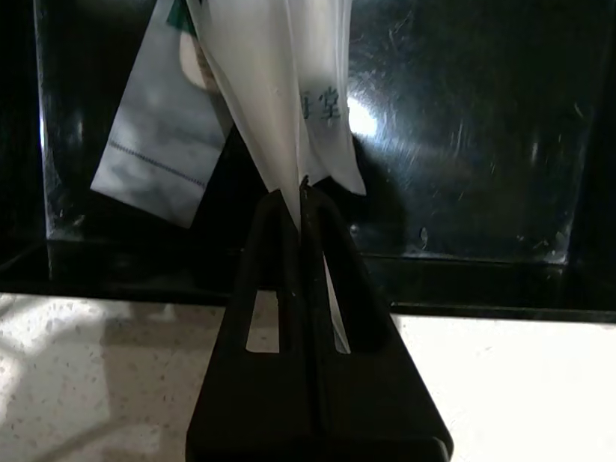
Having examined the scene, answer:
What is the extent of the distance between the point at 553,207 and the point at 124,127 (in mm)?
155

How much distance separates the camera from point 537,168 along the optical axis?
0.180 meters

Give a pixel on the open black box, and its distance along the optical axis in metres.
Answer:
(0, 138), 0.143 metres

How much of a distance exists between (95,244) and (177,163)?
0.044m

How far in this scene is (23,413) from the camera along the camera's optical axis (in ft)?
0.682

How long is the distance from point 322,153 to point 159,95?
6.1 cm

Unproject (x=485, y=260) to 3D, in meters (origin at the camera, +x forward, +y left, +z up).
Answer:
(0.187, -0.064, -0.011)

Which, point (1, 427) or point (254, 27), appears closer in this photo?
point (254, 27)

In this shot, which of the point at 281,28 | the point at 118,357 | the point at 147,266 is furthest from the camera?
the point at 118,357

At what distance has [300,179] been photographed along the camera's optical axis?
13.5 cm

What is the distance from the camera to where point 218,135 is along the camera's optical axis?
0.168 meters

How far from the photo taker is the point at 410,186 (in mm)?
179

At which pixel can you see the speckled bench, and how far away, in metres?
[75, 385], 0.206 metres

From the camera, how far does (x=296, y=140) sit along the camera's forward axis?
13.6 centimetres

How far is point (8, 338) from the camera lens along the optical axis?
0.653 ft

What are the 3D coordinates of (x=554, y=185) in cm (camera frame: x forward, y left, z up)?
(18.2, -8.6, 1.6)

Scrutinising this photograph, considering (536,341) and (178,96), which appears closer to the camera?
(178,96)

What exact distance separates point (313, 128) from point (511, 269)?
0.091m

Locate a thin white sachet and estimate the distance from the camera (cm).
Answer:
(270, 94), 13.7 cm

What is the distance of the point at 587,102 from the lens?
175mm
